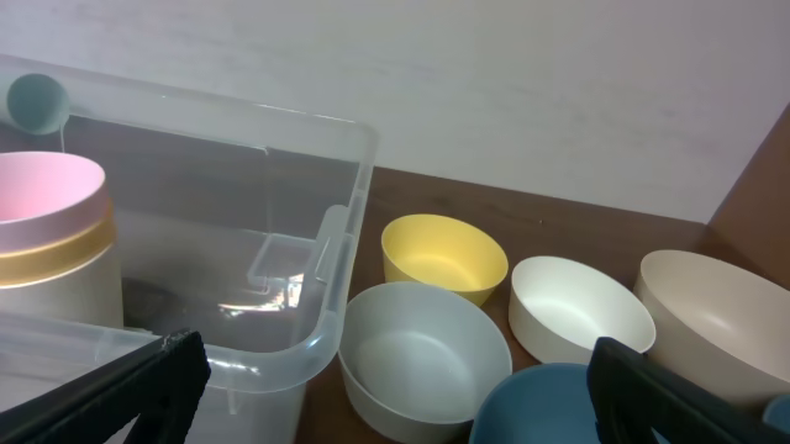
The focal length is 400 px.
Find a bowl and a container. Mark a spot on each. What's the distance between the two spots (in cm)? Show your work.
Bowl: pixel (424, 353), depth ≈ 31.0 cm
Container: pixel (574, 307), depth ≈ 38.4 cm
Difference across the image ≈ 15.2 cm
Depth difference = 38.4 − 31.0 = 7.4 cm
Total distance = √(difference across the image² + depth difference²) = √(15.2² + 7.4²) = 16.9 cm
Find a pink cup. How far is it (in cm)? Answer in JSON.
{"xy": [53, 184], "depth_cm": 21.9}
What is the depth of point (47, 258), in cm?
19.4
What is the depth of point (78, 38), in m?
0.514
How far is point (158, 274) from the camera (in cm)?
33.0
